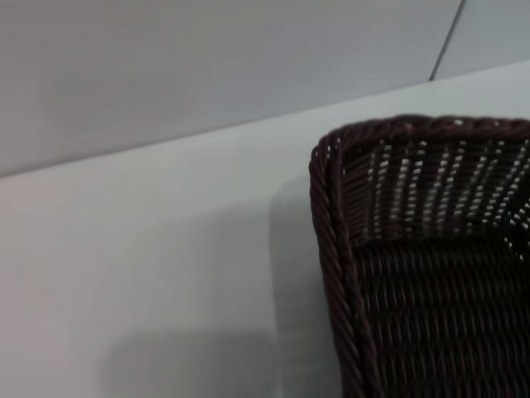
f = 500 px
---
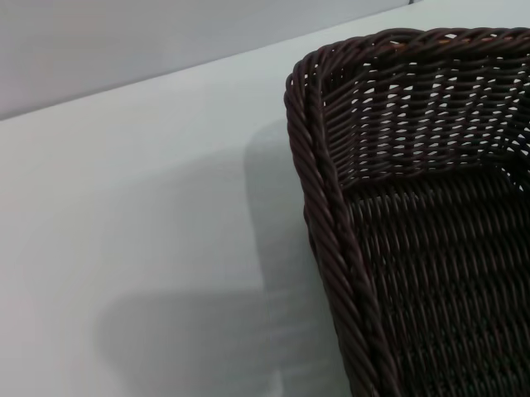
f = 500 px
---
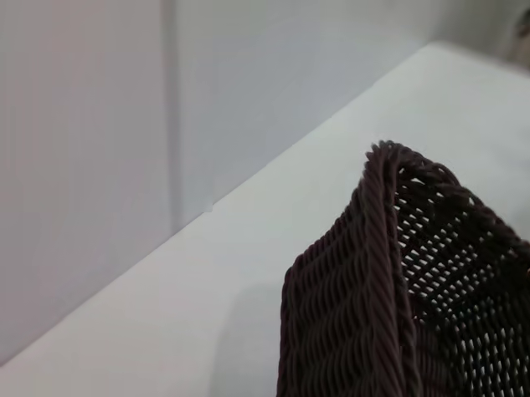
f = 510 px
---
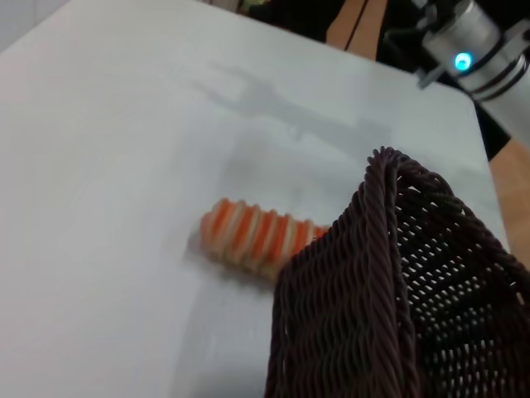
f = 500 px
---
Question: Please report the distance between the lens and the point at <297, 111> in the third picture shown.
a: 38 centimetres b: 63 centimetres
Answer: b

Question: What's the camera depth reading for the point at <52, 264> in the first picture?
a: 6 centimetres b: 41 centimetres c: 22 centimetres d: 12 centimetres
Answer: b

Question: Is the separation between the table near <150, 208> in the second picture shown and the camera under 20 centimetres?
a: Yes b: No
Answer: b

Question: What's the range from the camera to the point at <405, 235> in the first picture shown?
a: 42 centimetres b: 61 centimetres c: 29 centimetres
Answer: a

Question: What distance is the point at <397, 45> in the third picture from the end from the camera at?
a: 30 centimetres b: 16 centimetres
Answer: a

